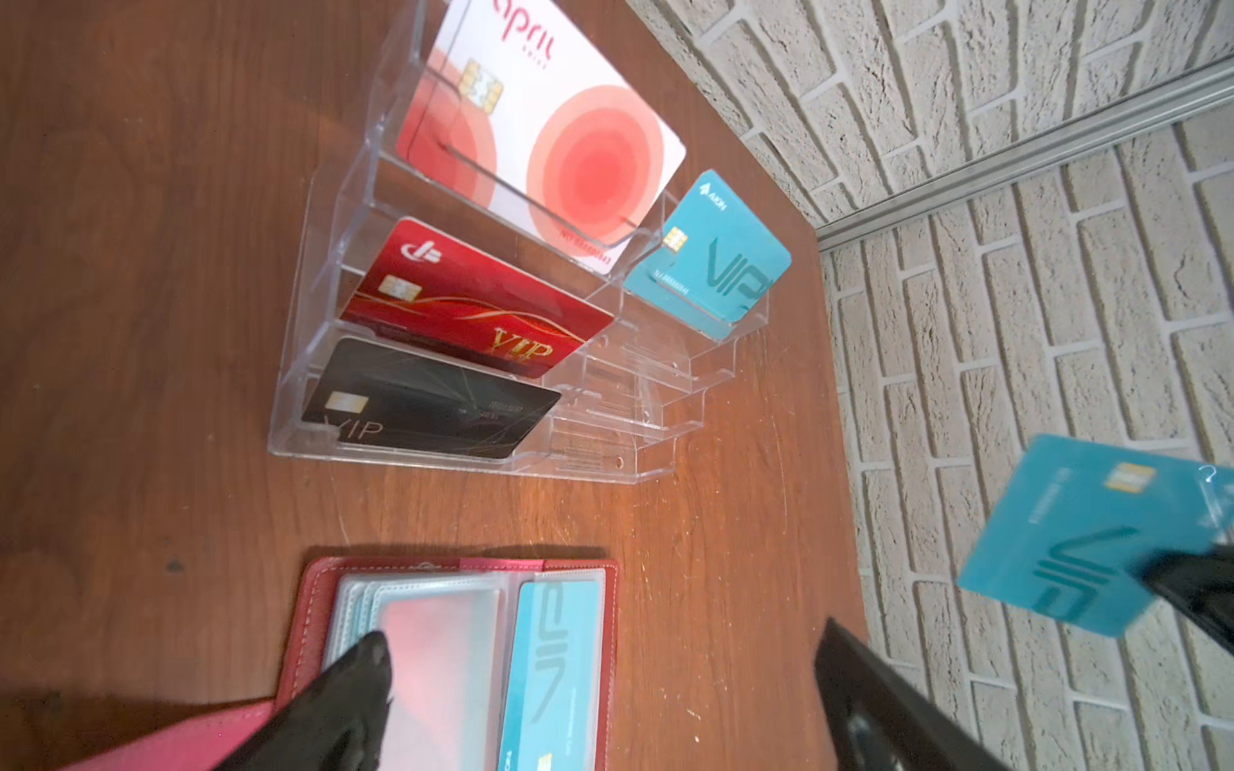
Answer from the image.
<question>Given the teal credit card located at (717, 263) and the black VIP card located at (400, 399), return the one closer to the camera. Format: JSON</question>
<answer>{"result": "black VIP card"}</answer>
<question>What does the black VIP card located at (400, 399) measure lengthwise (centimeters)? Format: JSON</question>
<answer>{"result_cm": 8}</answer>
